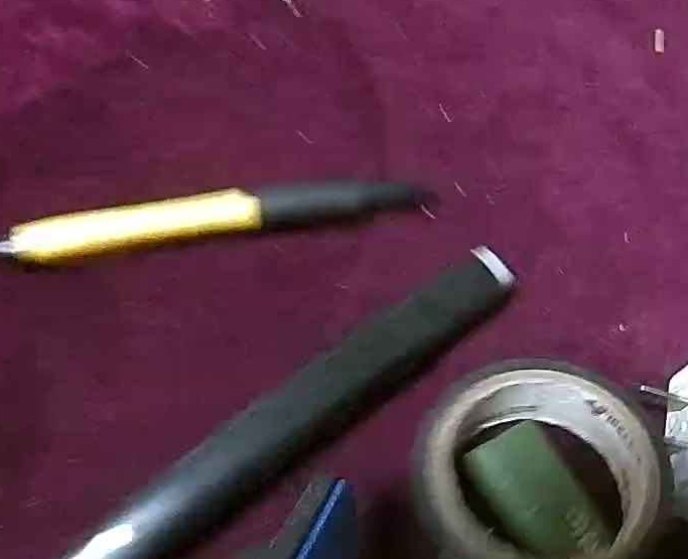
[request] how far apart the point at column 298, row 6 and the point at column 310, row 542
Report lengths in mm. Roughly is fine.
[reply] 201 mm.
[request] What's the distance to the point at column 112, row 435 from the camera position? Report lengths in mm. Roughly is fine.
[reply] 145 mm.
[request] Note to self: check how much farther the point at column 298, row 6 is from the camera than the point at column 211, row 324. Report lengths in mm. Roughly is fine.
[reply] 66 mm.
[request] Estimate depth: the point at column 609, row 429. Report lengths in mm. Roughly is fine.
[reply] 130 mm.
[request] Tell me the distance between the camera and the point at column 128, row 519. Report lengths in mm. Roughly is fine.
[reply] 123 mm.
